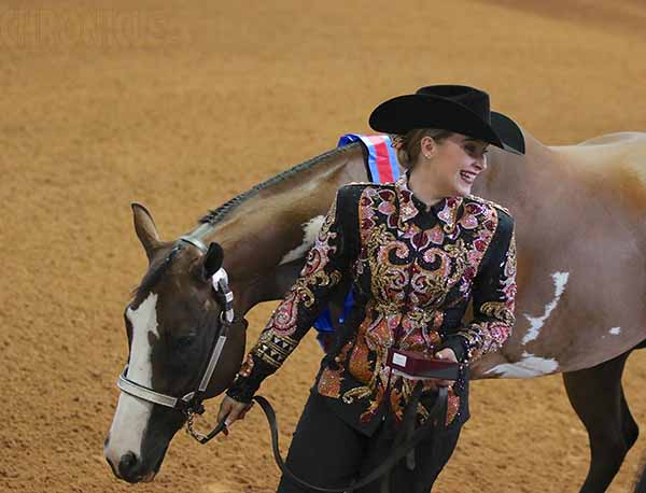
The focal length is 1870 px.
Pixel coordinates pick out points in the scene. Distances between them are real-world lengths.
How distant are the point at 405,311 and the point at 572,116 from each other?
2069cm

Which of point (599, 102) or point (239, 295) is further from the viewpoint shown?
point (599, 102)

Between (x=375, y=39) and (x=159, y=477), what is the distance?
74.9 feet

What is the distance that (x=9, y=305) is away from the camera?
13.0 meters

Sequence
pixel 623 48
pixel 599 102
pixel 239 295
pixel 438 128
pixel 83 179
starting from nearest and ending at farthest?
1. pixel 438 128
2. pixel 239 295
3. pixel 83 179
4. pixel 599 102
5. pixel 623 48

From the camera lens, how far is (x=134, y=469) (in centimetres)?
623

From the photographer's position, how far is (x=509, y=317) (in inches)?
229

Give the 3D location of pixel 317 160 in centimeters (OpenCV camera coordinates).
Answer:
(-2, -33, 712)

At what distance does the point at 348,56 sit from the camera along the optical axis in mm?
29375

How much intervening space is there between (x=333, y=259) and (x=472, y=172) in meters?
0.54

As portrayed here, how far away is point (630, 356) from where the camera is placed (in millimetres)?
13516

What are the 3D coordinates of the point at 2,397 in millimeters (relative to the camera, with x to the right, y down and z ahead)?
(-1834, 866, 10719)

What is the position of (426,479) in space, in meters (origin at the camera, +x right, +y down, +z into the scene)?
(0.33, 0.74, 5.96)

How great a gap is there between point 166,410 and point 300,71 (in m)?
21.1

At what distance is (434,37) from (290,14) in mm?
2593

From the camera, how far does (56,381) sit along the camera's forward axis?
1120cm

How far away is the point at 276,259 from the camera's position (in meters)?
6.81

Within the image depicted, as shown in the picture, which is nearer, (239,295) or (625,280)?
(239,295)

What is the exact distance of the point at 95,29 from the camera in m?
28.1

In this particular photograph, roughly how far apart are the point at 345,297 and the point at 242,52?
71.8 ft

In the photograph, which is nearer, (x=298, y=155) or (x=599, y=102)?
(x=298, y=155)

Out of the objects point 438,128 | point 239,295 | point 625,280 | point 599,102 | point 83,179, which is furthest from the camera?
point 599,102

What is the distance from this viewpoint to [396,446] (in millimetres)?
5734
